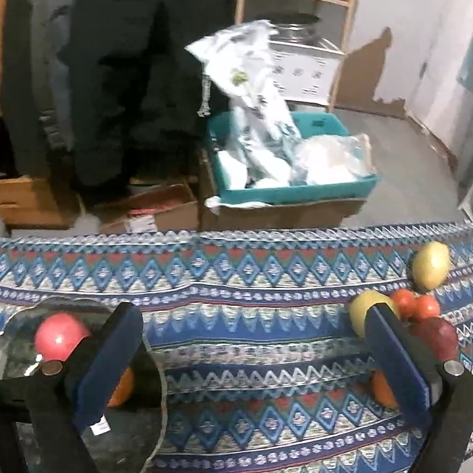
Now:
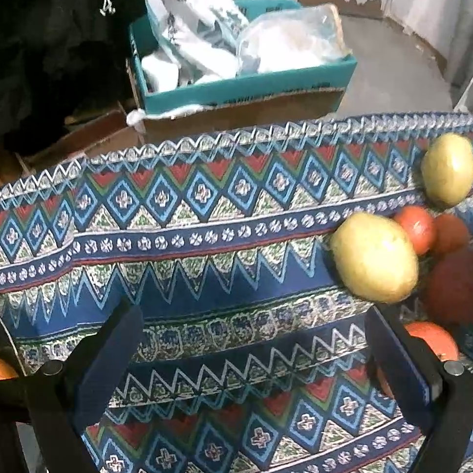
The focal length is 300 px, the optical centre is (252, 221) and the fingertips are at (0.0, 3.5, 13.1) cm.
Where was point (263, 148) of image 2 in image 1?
[312, 245]
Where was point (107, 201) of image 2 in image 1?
[214, 264]
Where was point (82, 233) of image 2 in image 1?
[198, 282]
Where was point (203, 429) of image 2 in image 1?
[265, 409]
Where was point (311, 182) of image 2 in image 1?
[340, 269]
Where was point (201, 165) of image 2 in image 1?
[273, 251]
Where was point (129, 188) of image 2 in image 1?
[228, 259]
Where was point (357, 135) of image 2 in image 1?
[372, 240]
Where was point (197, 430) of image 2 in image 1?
[262, 409]
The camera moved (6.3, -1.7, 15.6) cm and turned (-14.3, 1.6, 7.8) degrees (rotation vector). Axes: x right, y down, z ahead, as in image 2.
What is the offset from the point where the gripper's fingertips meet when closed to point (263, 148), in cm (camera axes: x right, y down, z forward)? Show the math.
In image 1: (312, 245)
Lens distortion: small
Corrected for the turn = (312, 245) rotated by (14.3, -1.6, -7.8) degrees = (302, 162)
Disparity in x = 302 − 263 = 39 px
Pixels from centre = 302 − 252 = 50 px
Depth = (focal length × move right − pixels from centre × move ahead) ÷ disparity = (300 × 6.3 − 50 × 15.6) ÷ 39 = (1890 − 780) ÷ 39 = 1110 ÷ 39 = 28.5 cm
Right of the camera ≈ 1.1 cm
Down from the camera ≈ -7.1 cm
From the fingertips = (right, down, depth) − fingertips = (1.1, -7.1, 28.5) − (0.0, 3.5, 13.1) = (1.1, -10.6, 15.4) cm
Would the fingertips close on that exact spot? no
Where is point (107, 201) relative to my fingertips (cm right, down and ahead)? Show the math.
In image 1: (214, 264)
Lens distortion: too large to triangulate
Estimated depth ≈ 23.1 cm
Right of the camera ≈ -12.1 cm
Down from the camera ≈ -1.7 cm
From the fingertips = (right, down, depth) − fingertips = (-12.1, -1.7, 23.1) − (0.0, 3.5, 13.1) = (-12.1, -5.2, 10.0) cm
Would the fingertips close on that exact spot? no
